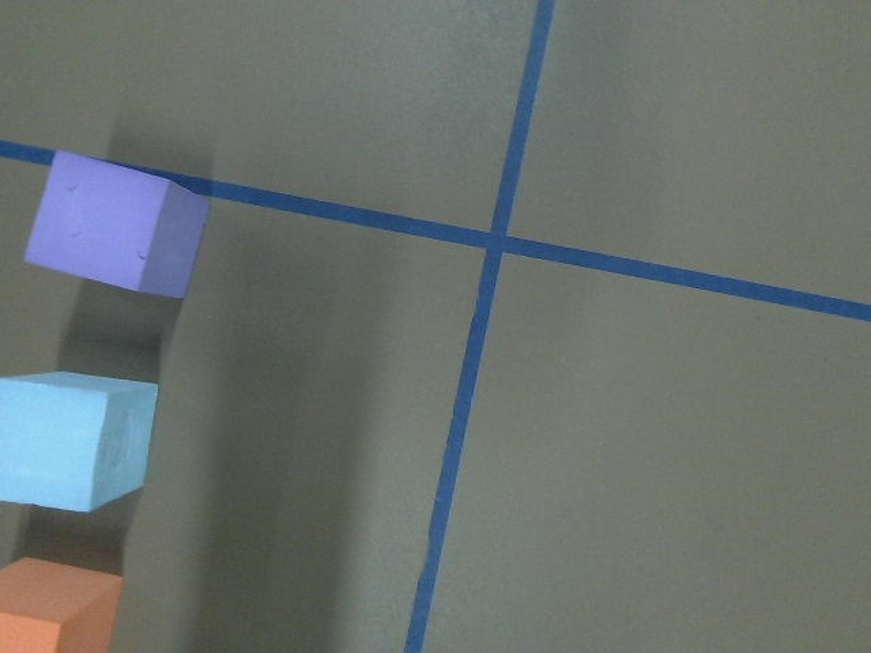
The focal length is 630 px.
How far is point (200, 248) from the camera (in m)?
0.380
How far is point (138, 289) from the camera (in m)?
0.321
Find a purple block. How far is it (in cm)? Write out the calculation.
Pixel: (116, 225)
Edge pixels: (103, 282), (133, 171)
Apparent size = √((133 - 103)² + (282 - 171)²) = 115 px
Real size ≈ 5.9 cm
Depth = focal length · real size / apparent size = 630 · 5.9 / 115 = 32.3 cm
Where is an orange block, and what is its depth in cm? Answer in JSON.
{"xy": [59, 608], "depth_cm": 32.7}
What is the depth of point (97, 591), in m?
0.352
